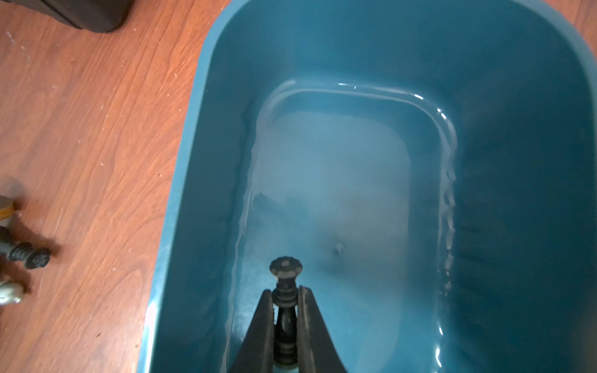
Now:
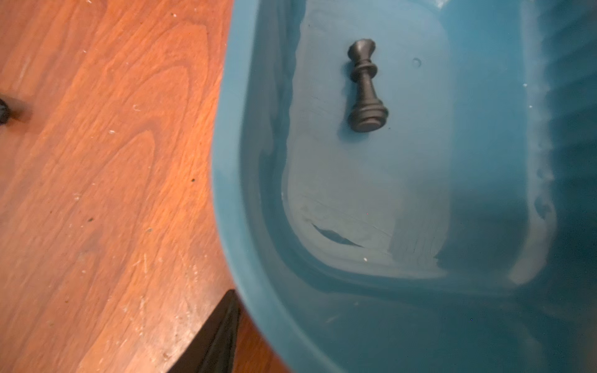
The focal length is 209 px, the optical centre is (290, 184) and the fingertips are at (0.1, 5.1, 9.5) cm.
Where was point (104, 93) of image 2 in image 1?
[110, 238]
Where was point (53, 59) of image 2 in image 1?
[78, 211]
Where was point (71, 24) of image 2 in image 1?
[90, 183]
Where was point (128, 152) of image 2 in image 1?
[125, 285]
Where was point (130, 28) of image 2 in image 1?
[129, 186]
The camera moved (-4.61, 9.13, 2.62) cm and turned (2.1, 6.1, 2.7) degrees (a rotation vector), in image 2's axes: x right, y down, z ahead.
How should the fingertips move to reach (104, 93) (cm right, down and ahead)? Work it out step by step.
Match in image 1: (110, 238)
Lens distortion: small
Corrected for the turn = (110, 238) rotated by (-2.1, -6.1, -2.7) degrees = (68, 263)
Parallax in y = 263 - 93 = 170 px
Pixels from centre = 263 - 184 = 79 px
Depth = (focal length * move down - pixels from centre * move ahead) / parallax = (209 * 9.13 - 79 * 2.62) / 170 = (1908.17 - 206.98) / 170 = 1701.19 / 170 = 10.0 cm
Right of the camera ≈ -8.9 cm
Down from the camera ≈ -4.1 cm
Offset = (right, down, depth) - fingertips = (-8.9, -4.1, 10.0) - (0.1, 5.1, 9.5) = (-9.0, -9.2, 0.5) cm
Would closing now pinch that exact spot? no
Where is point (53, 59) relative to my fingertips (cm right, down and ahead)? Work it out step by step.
Match in image 1: (78, 211)
Lens distortion: small
Corrected for the turn = (78, 211) rotated by (-2.1, -6.1, -2.7) degrees = (27, 235)
Parallax in y = 235 - 59 = 176 px
Pixels from centre = 235 - 184 = 51 px
Depth = (focal length * move down - pixels from centre * move ahead) / parallax = (209 * 9.13 - 51 * 2.62) / 176 = (1908.17 - 133.62) / 176 = 1774.55 / 176 = 10.1 cm
Right of the camera ≈ -11.5 cm
Down from the camera ≈ -5.7 cm
Offset = (right, down, depth) - fingertips = (-11.5, -5.7, 10.1) - (0.1, 5.1, 9.5) = (-11.6, -10.8, 0.6) cm
Would closing now pinch that exact spot? no
